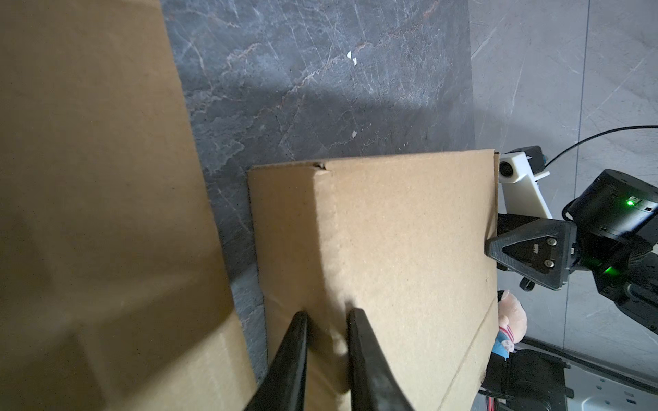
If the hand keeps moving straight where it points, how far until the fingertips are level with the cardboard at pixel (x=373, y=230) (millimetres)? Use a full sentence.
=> The remaining forward travel before the fingers are even with the cardboard at pixel (x=373, y=230) is 25 millimeters.
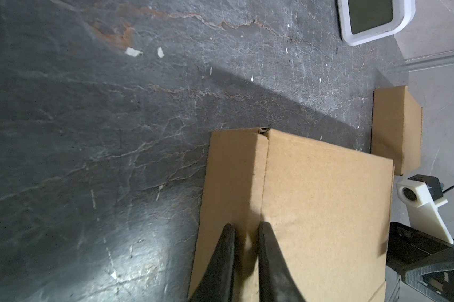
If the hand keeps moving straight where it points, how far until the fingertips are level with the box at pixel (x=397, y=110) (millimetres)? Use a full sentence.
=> The remaining forward travel before the fingers are even with the box at pixel (x=397, y=110) is 260 millimeters.
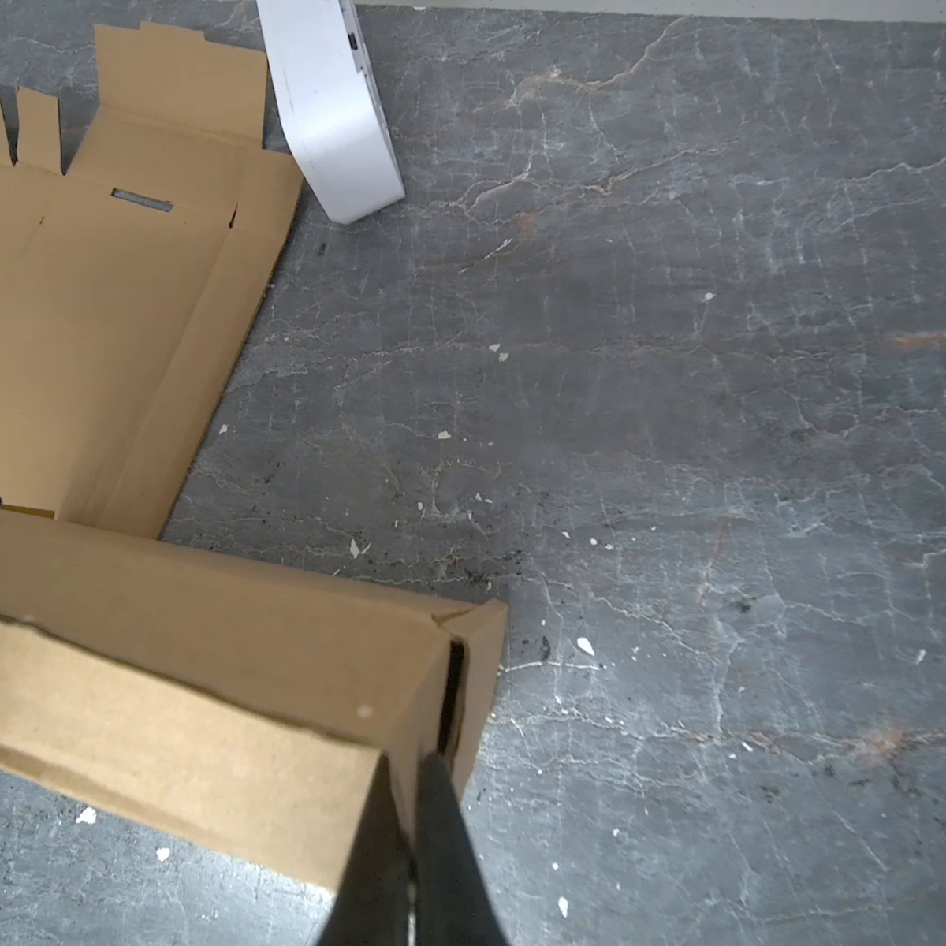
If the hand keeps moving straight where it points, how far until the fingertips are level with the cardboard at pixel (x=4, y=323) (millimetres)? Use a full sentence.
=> The remaining forward travel before the fingers are even with the cardboard at pixel (x=4, y=323) is 333 millimeters.
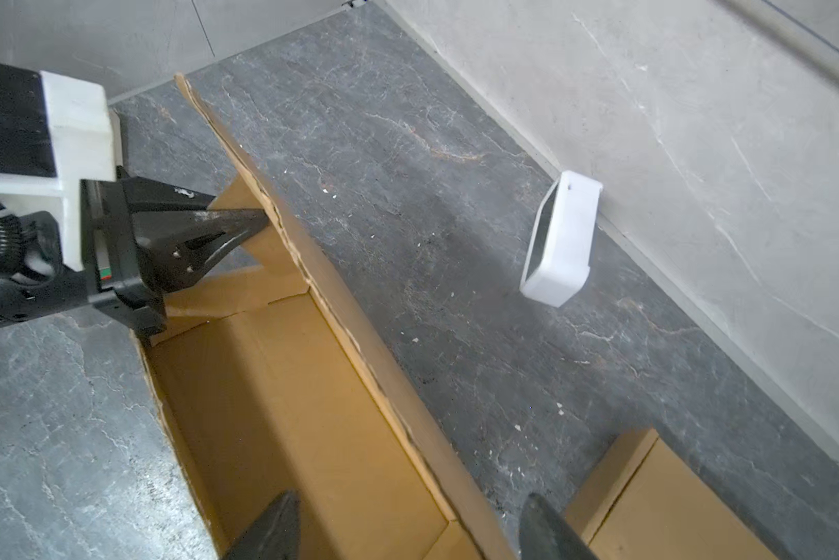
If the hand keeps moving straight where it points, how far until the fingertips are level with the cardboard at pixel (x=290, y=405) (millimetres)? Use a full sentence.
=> The remaining forward travel before the fingers are even with the cardboard at pixel (x=290, y=405) is 200 millimeters.
